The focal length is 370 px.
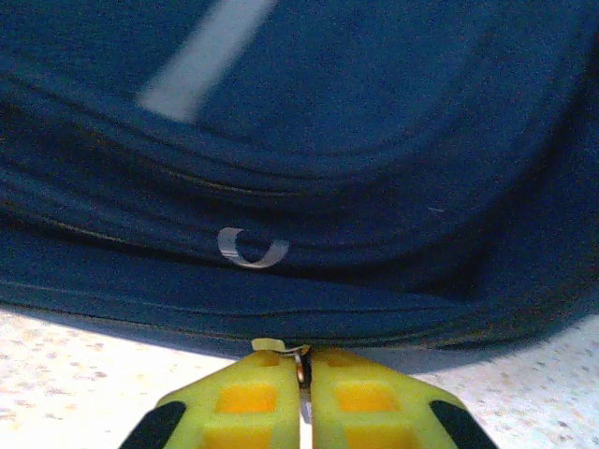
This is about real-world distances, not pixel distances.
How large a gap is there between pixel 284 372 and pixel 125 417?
0.376 ft

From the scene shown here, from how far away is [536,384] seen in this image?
0.502 feet

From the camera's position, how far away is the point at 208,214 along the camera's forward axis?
113 mm

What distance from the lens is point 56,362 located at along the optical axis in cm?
15.6

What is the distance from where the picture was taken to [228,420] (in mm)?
59

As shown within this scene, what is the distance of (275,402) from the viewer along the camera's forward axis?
6.7cm

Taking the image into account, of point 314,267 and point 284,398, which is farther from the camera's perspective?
point 314,267

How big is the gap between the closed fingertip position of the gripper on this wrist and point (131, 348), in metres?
0.100

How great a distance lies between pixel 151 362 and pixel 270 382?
0.107 m

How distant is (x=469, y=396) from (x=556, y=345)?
45 mm

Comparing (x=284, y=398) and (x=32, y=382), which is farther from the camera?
(x=32, y=382)

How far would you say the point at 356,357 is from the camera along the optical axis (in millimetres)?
81

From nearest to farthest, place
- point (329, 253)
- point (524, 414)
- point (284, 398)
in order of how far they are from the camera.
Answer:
1. point (284, 398)
2. point (329, 253)
3. point (524, 414)

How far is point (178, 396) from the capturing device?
0.066 meters

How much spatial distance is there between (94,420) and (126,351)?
0.030 metres

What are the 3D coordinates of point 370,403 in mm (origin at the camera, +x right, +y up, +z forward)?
(14, -35, 72)

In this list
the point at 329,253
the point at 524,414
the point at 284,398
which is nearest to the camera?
the point at 284,398

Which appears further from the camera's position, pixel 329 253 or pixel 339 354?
pixel 329 253

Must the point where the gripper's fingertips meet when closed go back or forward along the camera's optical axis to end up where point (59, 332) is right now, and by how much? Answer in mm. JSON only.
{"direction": "forward", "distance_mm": 66}

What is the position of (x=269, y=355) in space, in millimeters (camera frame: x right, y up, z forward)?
(-7, -29, 83)

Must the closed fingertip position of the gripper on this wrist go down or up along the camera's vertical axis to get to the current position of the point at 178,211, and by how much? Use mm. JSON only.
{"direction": "up", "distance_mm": 40}

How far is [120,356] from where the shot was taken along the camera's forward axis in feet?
0.514

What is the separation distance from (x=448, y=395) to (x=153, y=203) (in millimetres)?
93

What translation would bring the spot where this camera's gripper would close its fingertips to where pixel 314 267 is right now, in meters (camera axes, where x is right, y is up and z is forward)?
(0.003, 0.023, 0.019)

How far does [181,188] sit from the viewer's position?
112mm

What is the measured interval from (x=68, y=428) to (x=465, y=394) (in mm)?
166

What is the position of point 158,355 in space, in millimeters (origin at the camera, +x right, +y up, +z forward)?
(-61, -55, 157)
